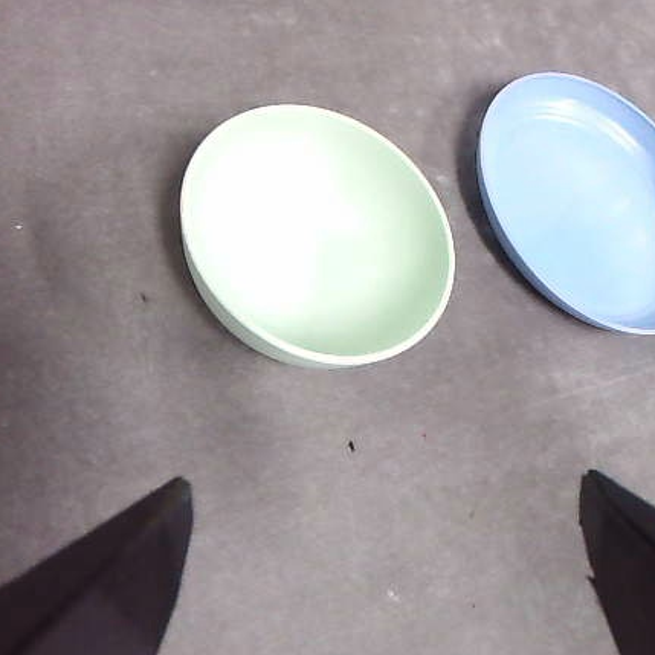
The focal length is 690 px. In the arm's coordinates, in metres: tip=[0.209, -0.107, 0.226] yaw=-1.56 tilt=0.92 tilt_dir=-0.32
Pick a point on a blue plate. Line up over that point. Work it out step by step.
Blue plate: at (596, 203)
Where the gripper would land: (199, 619)
Offset right in the picture ≈ 0.243 m
Offset up in the picture ≈ 0.282 m
Picture right, in the arm's axes = (cos(yaw), sin(yaw)) = (cos(-1.56), sin(-1.56)) = (0.011, -1.000)
Picture up, in the arm's axes = (-sin(yaw), cos(yaw)) = (1.000, 0.011)
Move = offset right × picture right + offset up × picture up = 0.243 × (0.011, -1.000) + 0.282 × (1.000, 0.011) = (0.285, -0.240) m
New position = tip + move = (0.209, -0.107) + (0.285, -0.240) = (0.494, -0.347) m
Length of the move = √(0.285² + (-0.240)²) = 0.373 m
Lined up to begin with (within 0.02 m)? 0.373 ≥ 0.02, so no
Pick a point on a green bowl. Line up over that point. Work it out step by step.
Green bowl: at (321, 251)
Where the gripper would land: (199, 619)
Offset right in the picture ≈ 0.039 m
Offset up in the picture ≈ 0.185 m
Picture right, in the arm's axes = (cos(yaw), sin(yaw)) = (cos(-1.56), sin(-1.56)) = (0.011, -1.000)
Picture up, in the arm's axes = (-sin(yaw), cos(yaw)) = (1.000, 0.011)
Move = offset right × picture right + offset up × picture up = 0.039 × (0.011, -1.000) + 0.185 × (1.000, 0.011) = (0.185, -0.037) m
New position = tip + move = (0.209, -0.107) + (0.185, -0.037) = (0.394, -0.144) m
Length of the move = √(0.185² + (-0.037)²) = 0.189 m
Lined up to begin with (within 0.02 m)? 0.189 ≥ 0.02, so no
